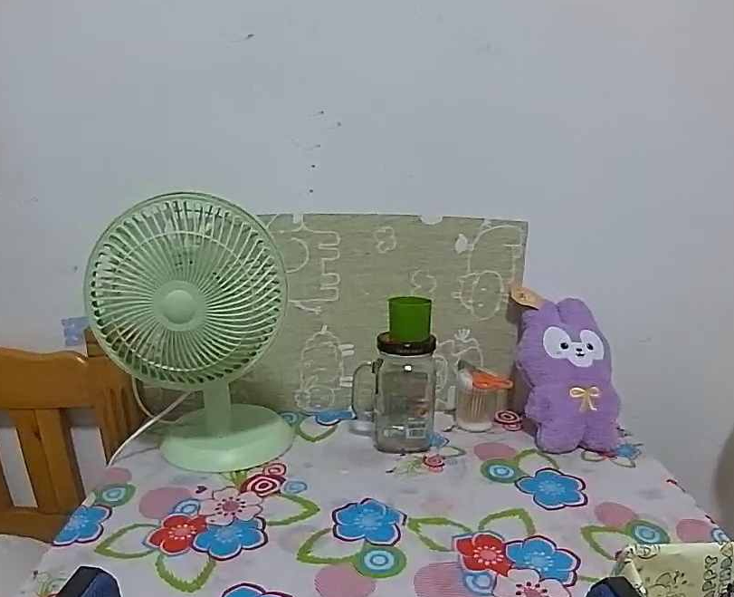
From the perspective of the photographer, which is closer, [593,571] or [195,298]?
[593,571]

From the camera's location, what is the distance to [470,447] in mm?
696

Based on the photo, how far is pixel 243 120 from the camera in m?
0.737

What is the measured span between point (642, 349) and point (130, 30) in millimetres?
917

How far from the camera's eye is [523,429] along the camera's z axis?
748mm

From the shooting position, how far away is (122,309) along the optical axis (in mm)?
547

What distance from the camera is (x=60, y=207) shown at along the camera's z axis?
29.02 inches

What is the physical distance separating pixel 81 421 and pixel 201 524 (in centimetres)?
39.9

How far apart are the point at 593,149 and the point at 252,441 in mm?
635

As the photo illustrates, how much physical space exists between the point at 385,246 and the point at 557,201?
26.1 cm

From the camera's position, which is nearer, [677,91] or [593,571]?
[593,571]

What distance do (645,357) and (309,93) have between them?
650 millimetres

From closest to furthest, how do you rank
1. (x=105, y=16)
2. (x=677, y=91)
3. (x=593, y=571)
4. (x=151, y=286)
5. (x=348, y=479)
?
(x=593, y=571), (x=151, y=286), (x=348, y=479), (x=105, y=16), (x=677, y=91)

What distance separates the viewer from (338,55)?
2.384 feet

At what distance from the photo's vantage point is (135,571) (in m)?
0.432

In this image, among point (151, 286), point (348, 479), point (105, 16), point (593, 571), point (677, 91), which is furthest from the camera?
point (677, 91)

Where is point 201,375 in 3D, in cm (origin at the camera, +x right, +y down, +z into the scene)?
(-17.9, 8.0, 58.2)

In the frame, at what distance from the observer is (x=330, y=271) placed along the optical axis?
78.5 centimetres

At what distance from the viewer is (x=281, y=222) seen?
2.521ft

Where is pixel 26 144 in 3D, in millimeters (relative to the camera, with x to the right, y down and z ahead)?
(-505, -261, 715)

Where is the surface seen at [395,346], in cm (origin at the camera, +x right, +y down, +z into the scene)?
(3.5, 5.7, 66.3)

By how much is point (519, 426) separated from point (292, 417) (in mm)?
329

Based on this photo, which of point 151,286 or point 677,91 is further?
point 677,91
